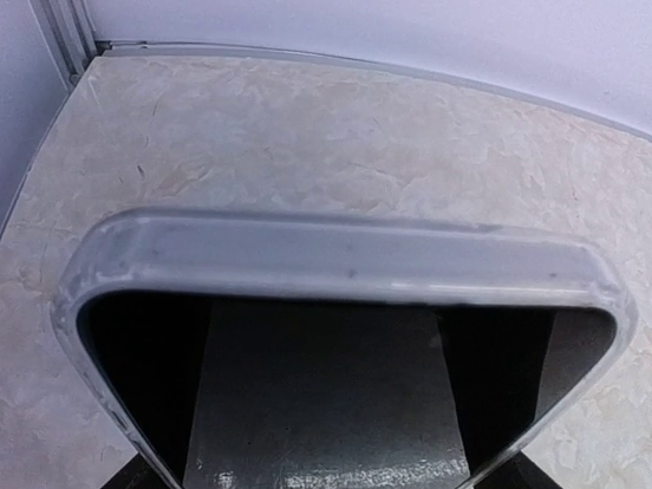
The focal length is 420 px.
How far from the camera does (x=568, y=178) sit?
0.276 meters

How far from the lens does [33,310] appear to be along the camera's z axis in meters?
0.194

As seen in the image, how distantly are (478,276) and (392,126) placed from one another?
246 mm

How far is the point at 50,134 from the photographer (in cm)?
25.2

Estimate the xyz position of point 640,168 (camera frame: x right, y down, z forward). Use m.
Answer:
(0.282, -0.071, 0.297)

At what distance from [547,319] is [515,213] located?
0.753ft

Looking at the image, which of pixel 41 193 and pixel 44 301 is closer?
pixel 44 301

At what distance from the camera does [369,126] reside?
0.275 m

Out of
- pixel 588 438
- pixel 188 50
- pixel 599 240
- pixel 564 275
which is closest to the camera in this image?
pixel 564 275

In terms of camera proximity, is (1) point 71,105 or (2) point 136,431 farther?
(1) point 71,105

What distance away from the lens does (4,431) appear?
16.1 cm

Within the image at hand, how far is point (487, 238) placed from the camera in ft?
0.167

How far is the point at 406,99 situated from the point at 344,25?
8.7 centimetres

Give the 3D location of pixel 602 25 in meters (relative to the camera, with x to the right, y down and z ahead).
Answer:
(0.230, -0.184, 0.261)

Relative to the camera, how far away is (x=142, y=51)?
30.9cm

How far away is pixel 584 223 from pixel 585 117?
0.128 m

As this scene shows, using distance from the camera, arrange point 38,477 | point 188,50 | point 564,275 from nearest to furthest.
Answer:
1. point 564,275
2. point 38,477
3. point 188,50

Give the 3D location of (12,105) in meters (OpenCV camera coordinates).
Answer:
(-0.246, -0.112, 0.252)

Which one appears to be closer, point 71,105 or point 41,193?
point 41,193

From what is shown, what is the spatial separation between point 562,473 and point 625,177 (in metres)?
0.244

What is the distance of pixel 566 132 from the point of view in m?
0.299

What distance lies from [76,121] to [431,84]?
0.884 feet

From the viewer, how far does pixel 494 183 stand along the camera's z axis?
263mm
